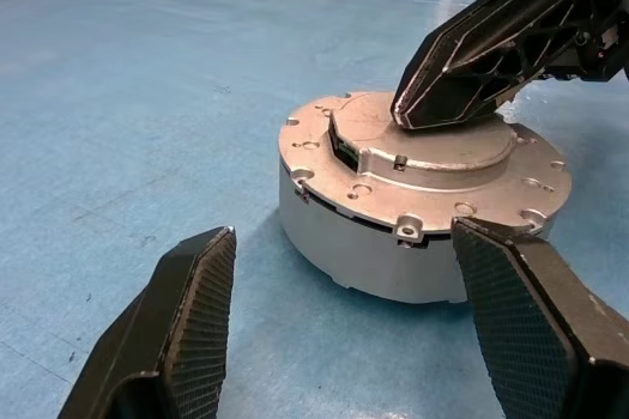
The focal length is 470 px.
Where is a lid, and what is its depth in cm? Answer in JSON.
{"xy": [455, 153], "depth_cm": 13.5}
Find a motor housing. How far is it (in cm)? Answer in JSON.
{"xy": [395, 250], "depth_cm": 12.6}
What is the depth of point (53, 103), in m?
0.26
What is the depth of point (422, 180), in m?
0.13
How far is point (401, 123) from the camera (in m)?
0.14
